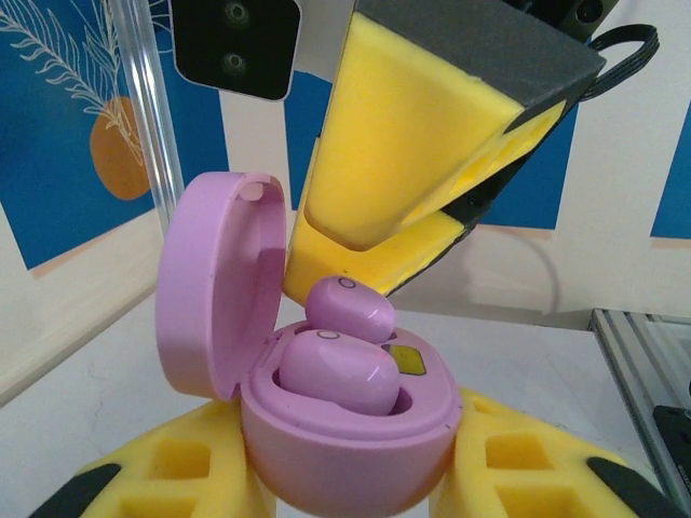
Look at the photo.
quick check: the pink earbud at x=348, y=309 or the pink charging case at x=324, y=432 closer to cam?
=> The pink charging case
